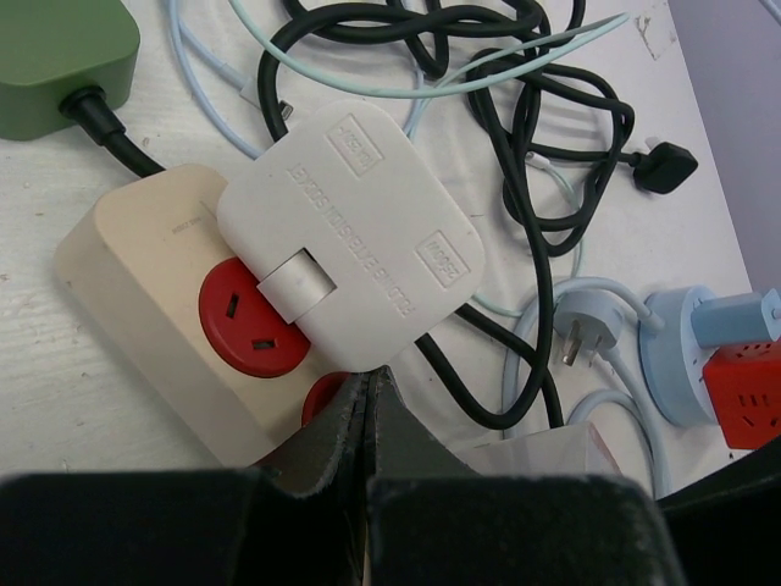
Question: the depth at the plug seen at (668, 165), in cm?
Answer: Close to 35.3 cm.

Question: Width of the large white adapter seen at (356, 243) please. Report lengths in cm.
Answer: Something like 5.4 cm.

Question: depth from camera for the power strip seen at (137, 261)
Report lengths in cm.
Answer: Around 11.8 cm.

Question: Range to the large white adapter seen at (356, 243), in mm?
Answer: The camera is 125 mm from the large white adapter seen at (356, 243).

